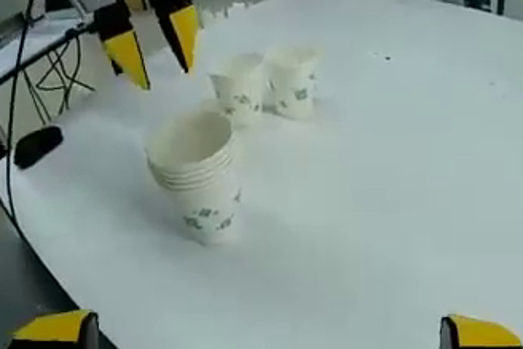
Before I go further, how long is the cup at (238, 83)?
[a] 12.2 inches
[b] 1.9 inches
[c] 3.6 inches
[d] 6.6 inches
[c] 3.6 inches
What gripper opening do I need for the cup at (238, 83)?
[a] 2.4 inches
[b] 4.4 inches
[c] 8.0 inches
[d] 1.3 inches
[a] 2.4 inches
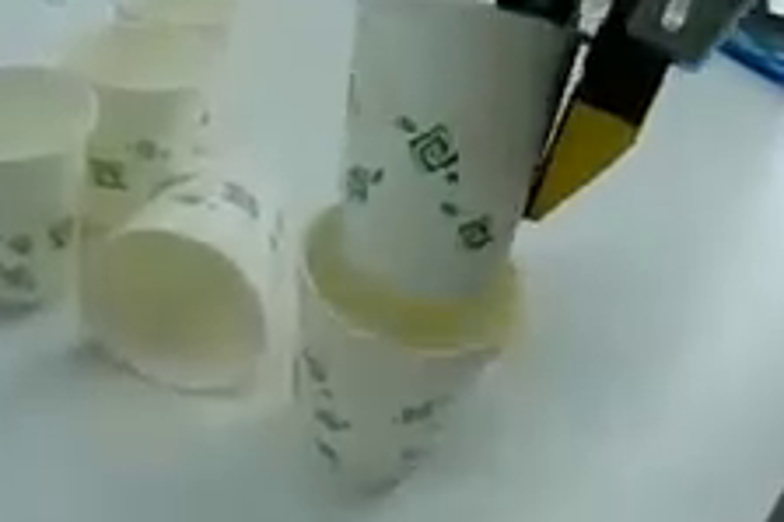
What gripper opening do I need for the white paper cup at (453, 92)?
[a] 2.1 inches
[b] 0.4 inches
[c] 0.2 inches
[d] 1.0 inches
[a] 2.1 inches
